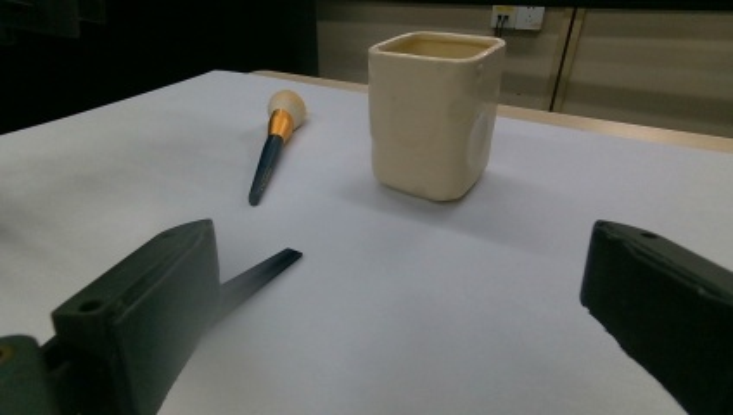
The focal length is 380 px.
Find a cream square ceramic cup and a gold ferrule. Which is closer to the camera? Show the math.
Cream square ceramic cup: pixel (434, 68), depth ~ 23.3 cm
Gold ferrule: pixel (280, 118), depth ~ 39.6 cm
Compare the depths: 23.3 < 39.6
Closer: cream square ceramic cup
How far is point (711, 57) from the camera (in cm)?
112.3
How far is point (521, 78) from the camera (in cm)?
141.4
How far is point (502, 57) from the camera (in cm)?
27.0
